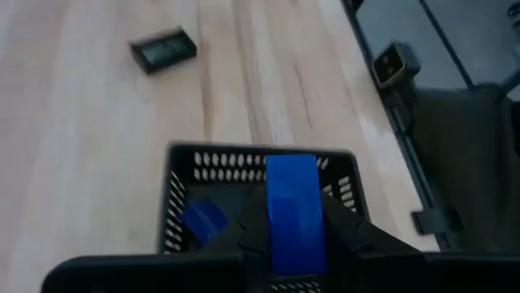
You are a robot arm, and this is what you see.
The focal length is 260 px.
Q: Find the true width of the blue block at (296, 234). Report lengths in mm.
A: ~16 mm
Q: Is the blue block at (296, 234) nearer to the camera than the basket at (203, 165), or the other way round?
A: the blue block
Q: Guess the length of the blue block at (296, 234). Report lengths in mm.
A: ~36 mm
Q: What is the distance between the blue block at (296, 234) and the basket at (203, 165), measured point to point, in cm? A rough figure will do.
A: ~15 cm
